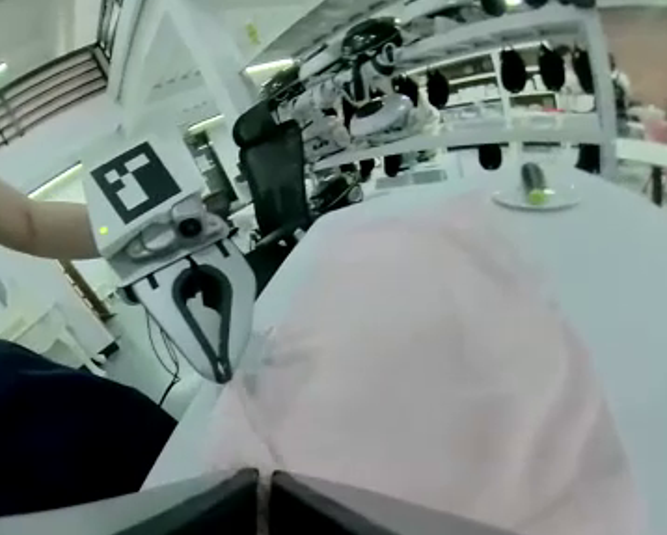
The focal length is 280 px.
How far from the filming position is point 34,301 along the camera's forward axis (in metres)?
1.633

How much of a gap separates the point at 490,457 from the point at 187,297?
25.0 cm

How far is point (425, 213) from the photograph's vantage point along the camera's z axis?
536mm

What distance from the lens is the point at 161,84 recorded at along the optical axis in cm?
321.6

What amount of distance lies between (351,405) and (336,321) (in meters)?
0.119

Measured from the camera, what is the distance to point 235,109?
1.833 meters

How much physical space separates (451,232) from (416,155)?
2226 mm

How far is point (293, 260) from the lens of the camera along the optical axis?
1.749 ft

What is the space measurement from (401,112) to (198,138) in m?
4.482

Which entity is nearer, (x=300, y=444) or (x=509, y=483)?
(x=509, y=483)

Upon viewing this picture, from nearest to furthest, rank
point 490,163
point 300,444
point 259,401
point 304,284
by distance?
point 300,444
point 259,401
point 304,284
point 490,163

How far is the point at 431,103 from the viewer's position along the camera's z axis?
5.631ft

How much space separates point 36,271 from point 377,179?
3174 millimetres

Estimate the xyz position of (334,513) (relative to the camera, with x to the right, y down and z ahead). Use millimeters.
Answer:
(4, 69, 61)

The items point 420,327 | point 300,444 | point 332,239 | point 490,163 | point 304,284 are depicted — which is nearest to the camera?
point 300,444

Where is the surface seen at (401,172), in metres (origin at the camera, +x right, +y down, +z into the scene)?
(0.514, -0.712, 2.176)

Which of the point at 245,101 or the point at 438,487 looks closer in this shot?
the point at 438,487

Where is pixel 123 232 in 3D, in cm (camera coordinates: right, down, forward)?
(-14.8, -3.3, 17.1)

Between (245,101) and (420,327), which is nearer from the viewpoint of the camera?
(420,327)

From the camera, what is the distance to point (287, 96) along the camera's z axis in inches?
66.23

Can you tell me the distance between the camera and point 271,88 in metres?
1.717

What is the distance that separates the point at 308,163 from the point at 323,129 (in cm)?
25.3

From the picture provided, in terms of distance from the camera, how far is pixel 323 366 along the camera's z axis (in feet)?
0.846
